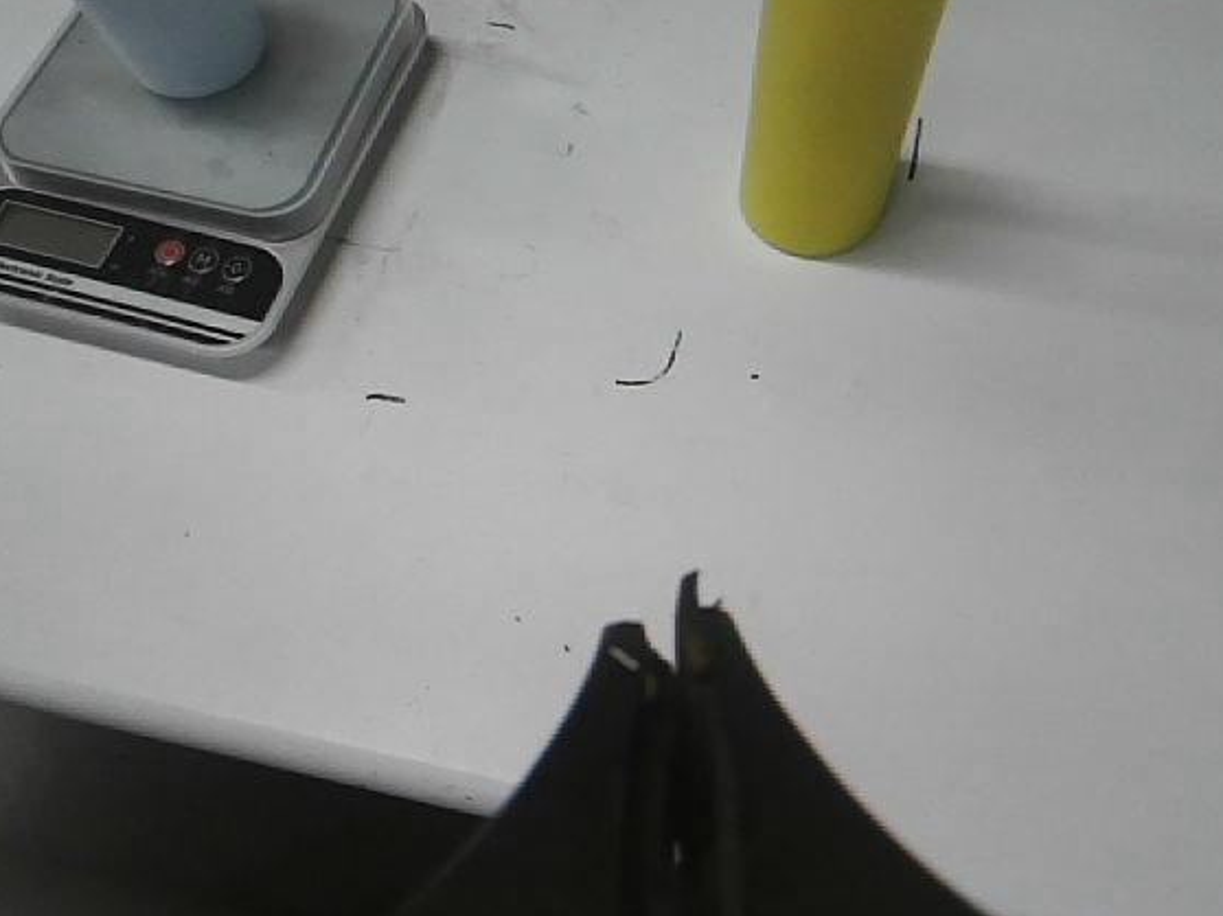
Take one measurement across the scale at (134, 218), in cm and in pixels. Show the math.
Real span ≈ 15.0 cm
Opposite edges: (38, 58), (335, 223)
Span in the image = √((335 - 38)² + (223 - 58)²) = 340 px
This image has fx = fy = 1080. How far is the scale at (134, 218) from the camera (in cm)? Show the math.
Depth = focal length × real span / span in the image = 1080 × 15.0 / 340 = 47.6 cm
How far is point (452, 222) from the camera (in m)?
0.47
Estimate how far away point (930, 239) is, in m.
0.47
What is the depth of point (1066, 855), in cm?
34.9
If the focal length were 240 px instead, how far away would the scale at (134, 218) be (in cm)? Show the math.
Depth = focal length × real span / span in the image = 240 × 15.0 / 340 = 10.6 cm
